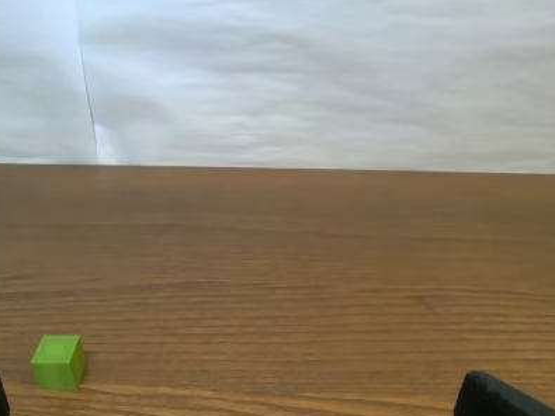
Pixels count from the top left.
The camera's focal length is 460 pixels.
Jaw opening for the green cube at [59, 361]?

Just about 3.5 cm.

